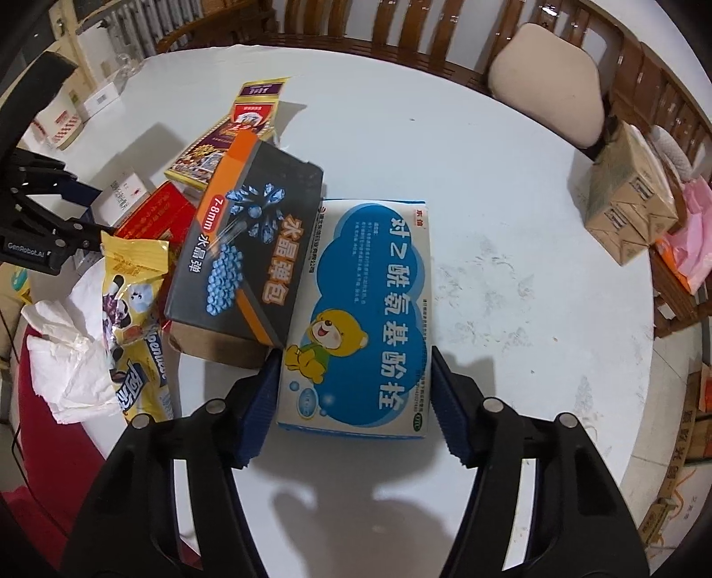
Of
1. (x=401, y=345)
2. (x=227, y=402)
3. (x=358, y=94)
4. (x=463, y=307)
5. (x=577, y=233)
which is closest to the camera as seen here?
(x=227, y=402)

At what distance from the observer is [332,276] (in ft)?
0.382

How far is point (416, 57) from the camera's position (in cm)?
74.0

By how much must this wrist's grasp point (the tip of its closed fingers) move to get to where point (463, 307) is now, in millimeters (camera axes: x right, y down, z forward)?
(56, -25, 8)

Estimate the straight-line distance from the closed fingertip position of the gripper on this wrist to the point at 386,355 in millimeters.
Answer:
29

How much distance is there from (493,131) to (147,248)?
27.3cm

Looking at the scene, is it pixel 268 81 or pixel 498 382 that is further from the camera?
pixel 268 81

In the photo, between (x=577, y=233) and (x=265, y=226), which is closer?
(x=265, y=226)

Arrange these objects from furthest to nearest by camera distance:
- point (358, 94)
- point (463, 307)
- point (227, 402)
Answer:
1. point (358, 94)
2. point (463, 307)
3. point (227, 402)

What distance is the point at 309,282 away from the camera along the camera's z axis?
0.380 feet

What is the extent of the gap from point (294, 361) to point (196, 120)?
0.851 ft

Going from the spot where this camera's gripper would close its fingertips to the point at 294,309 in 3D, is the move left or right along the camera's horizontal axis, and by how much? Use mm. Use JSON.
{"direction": "left", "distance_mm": 27}

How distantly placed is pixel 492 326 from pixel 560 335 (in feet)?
0.171

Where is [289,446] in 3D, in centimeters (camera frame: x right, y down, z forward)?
(-3.1, 7.5, 10.9)

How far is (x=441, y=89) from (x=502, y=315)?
9.80 inches

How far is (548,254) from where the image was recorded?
0.153 m

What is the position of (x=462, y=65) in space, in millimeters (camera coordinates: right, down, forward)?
(415, -863, 749)

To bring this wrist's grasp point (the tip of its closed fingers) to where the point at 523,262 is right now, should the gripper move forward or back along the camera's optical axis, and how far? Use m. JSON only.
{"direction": "forward", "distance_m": 0.020}

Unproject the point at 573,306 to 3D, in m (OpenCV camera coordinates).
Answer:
(0.143, 0.014, 0.138)

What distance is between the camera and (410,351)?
104 millimetres

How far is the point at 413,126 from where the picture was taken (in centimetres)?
19.7

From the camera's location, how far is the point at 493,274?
145mm

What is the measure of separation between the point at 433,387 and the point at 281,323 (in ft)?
0.212

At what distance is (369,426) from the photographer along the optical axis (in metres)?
0.093

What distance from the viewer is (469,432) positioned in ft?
0.217

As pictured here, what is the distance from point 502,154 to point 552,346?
0.161 meters

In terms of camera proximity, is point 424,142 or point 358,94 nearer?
point 424,142
